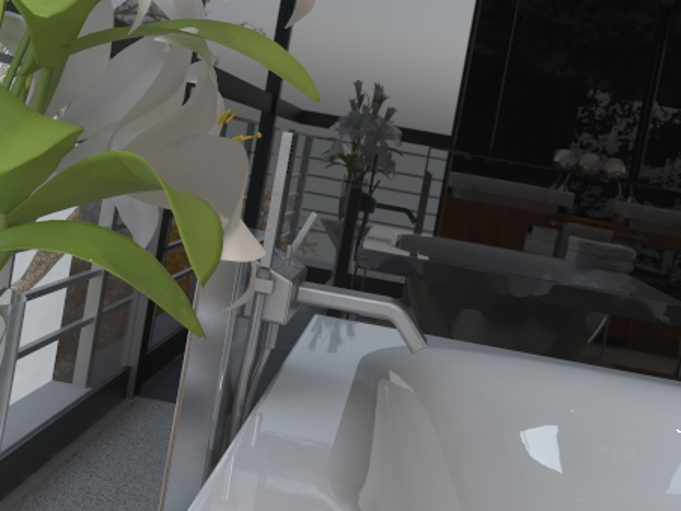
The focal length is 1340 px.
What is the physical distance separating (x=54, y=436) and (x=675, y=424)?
58.3 inches

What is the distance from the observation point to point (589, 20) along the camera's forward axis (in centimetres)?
403

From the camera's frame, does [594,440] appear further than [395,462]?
Yes

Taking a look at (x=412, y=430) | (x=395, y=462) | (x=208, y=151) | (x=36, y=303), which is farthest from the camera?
(x=36, y=303)

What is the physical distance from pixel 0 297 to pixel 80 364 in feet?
16.3

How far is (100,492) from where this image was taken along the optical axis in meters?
3.07

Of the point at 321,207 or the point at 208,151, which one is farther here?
the point at 321,207

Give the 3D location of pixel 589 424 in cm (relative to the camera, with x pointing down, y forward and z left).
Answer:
(34, 274, -51)

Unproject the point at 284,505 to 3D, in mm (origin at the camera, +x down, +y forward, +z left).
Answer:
(254, 1357, 58)

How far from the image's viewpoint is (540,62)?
4.04 meters

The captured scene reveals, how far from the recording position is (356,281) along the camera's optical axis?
13.5ft

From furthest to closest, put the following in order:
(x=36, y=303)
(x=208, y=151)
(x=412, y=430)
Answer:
(x=36, y=303) > (x=412, y=430) > (x=208, y=151)

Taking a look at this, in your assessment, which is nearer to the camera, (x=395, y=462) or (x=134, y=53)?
(x=134, y=53)

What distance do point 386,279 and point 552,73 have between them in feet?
2.63

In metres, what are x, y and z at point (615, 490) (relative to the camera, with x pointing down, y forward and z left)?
(0.47, 2.72, -0.55)

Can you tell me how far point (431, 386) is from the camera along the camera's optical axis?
103 inches

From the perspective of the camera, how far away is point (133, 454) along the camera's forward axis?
3460mm

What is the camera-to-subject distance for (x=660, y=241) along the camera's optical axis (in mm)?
4062

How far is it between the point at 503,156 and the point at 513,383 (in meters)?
1.45

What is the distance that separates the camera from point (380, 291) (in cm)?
412

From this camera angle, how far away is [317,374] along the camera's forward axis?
217 centimetres

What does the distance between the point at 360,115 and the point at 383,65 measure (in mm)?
166

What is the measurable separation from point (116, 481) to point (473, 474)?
0.97 metres
